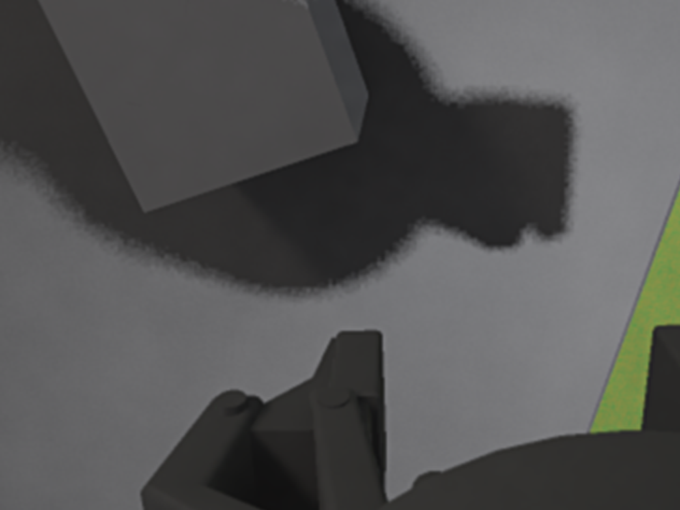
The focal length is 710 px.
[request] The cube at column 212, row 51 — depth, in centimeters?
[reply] approx. 12.9 centimeters
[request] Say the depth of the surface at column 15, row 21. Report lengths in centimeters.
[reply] approx. 17.5 centimeters
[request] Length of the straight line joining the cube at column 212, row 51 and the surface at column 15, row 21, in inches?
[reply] approx. 2.9 inches
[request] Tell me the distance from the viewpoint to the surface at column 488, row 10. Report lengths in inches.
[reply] approx. 6.5 inches
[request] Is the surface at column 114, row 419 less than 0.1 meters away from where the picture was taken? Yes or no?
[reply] no
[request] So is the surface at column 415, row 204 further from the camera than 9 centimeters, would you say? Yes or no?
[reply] yes
